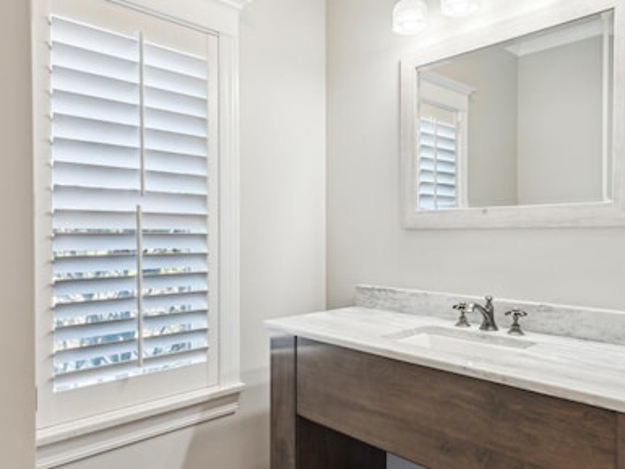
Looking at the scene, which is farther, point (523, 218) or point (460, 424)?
point (523, 218)

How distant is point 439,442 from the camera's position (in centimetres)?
127

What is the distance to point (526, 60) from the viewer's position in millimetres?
1658

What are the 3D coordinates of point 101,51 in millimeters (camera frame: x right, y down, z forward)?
(-709, -619, 1677)

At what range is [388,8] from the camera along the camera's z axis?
2.11 metres

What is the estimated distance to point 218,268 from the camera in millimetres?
1961

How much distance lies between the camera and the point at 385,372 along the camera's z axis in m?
1.42

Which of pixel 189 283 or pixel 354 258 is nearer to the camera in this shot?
pixel 189 283

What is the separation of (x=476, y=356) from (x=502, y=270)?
1.78ft

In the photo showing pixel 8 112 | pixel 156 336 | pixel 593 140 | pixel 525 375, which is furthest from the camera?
pixel 156 336

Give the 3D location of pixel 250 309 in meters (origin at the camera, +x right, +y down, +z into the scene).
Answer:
(-0.26, 0.33, 2.11)

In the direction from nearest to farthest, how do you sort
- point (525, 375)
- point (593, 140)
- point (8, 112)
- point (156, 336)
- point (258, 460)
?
point (8, 112) < point (525, 375) < point (593, 140) < point (156, 336) < point (258, 460)

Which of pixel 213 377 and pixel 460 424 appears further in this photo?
pixel 213 377

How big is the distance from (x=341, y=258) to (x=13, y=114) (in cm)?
181

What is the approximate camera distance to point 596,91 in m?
1.49

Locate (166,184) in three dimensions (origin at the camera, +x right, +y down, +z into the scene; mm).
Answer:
(-536, -185, 1814)

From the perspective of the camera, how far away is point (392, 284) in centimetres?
210

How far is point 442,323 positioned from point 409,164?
2.20ft

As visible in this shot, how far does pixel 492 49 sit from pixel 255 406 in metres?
1.74

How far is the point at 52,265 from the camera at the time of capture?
156 cm

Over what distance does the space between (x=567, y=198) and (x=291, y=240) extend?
1187 millimetres

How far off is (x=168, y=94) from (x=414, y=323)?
126cm

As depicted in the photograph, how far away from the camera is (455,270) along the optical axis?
73.5 inches
